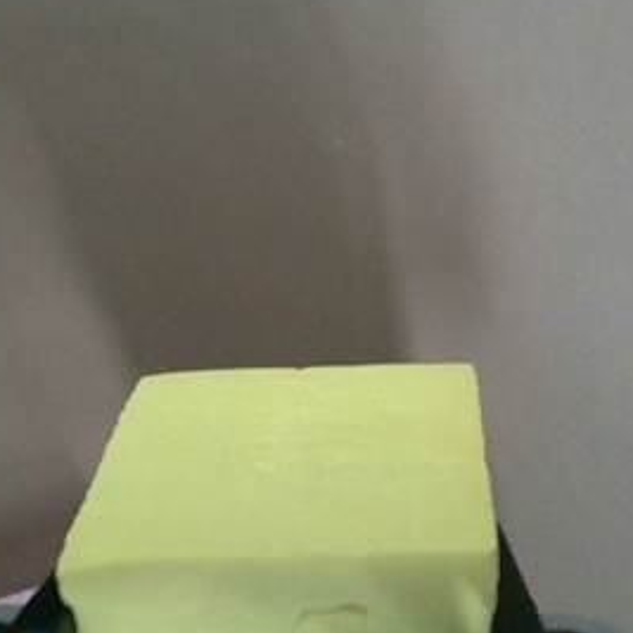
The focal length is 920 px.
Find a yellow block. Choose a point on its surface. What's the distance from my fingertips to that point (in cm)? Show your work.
Where the fingertips would meet: at (298, 592), depth: about 16.4 cm
Yellow block: at (278, 565), depth: about 11.6 cm
Forward = object depth - fingertip depth = 11.6 - 16.4 = -4.8 cm
Right of the fingertips: about 0.1 cm
Down from the fingertips: about -2.2 cm
Total distance = sqrt(forward^2 + right^2 + down^2) = sqrt((-4.8)^2 + 0.1^2 + (-2.2)^2) = 5.3 cm
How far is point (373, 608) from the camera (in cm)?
11.6
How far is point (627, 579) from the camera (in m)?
0.229
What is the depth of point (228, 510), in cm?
12.7
